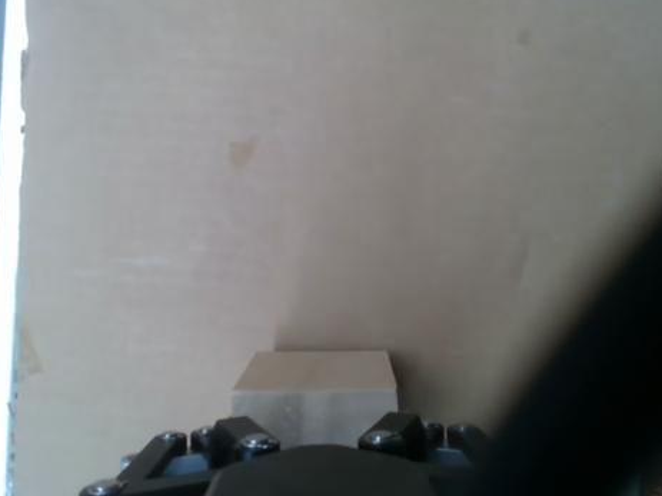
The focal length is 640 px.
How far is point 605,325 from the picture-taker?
286 millimetres

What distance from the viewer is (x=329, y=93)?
11.38 inches

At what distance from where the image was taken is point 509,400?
28.9 cm

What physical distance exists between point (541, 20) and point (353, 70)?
0.083 m

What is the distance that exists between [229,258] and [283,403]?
0.397 feet

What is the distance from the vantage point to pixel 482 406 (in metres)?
0.290

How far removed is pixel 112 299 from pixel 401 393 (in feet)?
0.461

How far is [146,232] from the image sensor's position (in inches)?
11.77

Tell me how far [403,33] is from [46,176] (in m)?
0.177

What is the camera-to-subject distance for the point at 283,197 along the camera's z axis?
0.293 metres

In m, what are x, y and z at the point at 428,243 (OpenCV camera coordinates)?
(0.043, -0.002, 0.288)

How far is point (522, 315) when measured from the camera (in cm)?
28.7

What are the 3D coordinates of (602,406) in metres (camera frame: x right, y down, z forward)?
(0.120, 0.070, 0.287)

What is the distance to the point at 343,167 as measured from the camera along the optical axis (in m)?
0.290

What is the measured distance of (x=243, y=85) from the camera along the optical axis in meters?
0.292

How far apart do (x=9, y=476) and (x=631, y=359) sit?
29.3cm

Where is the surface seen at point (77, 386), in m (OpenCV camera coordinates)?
(-0.119, 0.065, 0.305)

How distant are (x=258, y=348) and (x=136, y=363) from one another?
0.058 m
